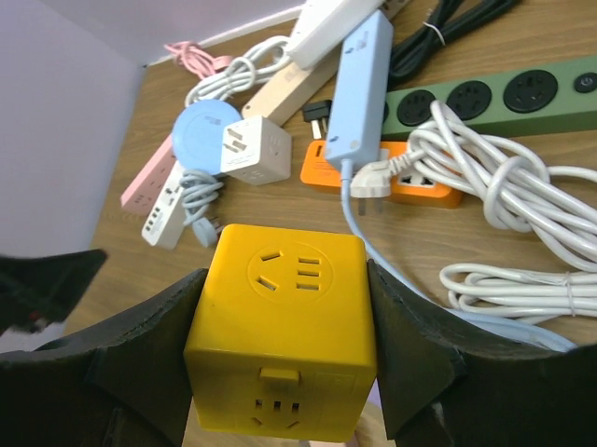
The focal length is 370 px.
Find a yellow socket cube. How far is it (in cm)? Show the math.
Location: (285, 335)
Opposite edges: (192, 324), (374, 341)
Span in the image = √((374 - 192)² + (341 - 324)²) = 183 px
Actual span ≈ 5.7 cm
Depth = focal length × actual span / span in the image = 370 × 5.7 / 183 = 11.5 cm
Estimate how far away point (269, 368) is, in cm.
11.1
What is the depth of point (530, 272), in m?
0.264
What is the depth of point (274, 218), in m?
0.441
